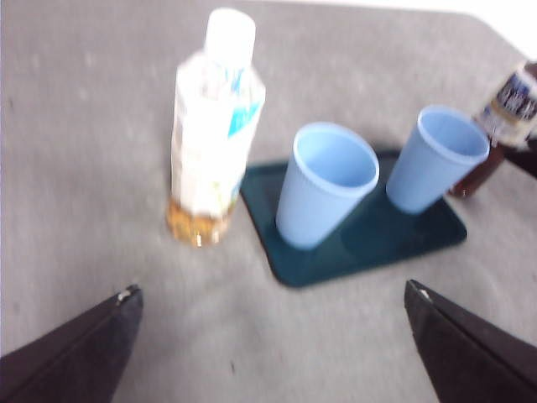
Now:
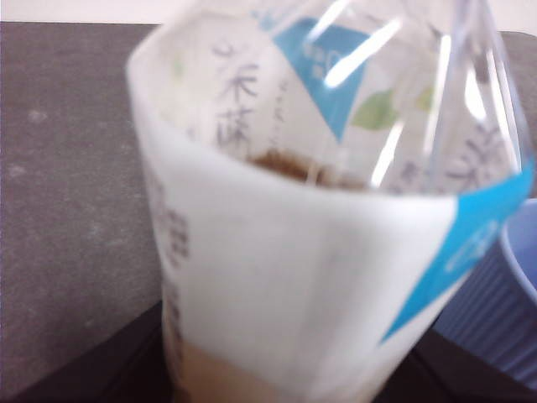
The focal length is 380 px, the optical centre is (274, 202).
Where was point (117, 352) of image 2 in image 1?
on the gripper
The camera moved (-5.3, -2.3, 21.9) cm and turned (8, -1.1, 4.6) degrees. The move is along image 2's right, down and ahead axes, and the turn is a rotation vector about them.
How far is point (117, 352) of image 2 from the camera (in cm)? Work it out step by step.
Same point in image 1: it moves with the camera, so can't triangulate
Depth by eye ≈ 8.2 cm
